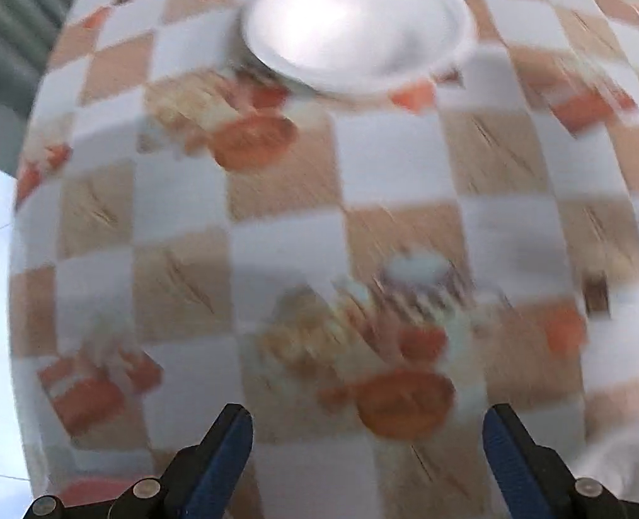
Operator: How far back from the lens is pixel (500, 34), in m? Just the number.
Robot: 0.249
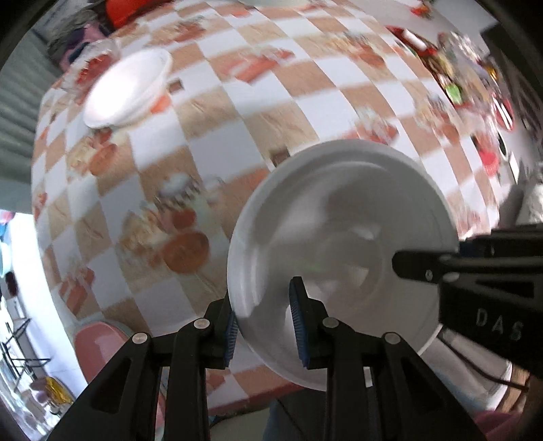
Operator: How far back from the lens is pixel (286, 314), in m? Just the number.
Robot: 0.124
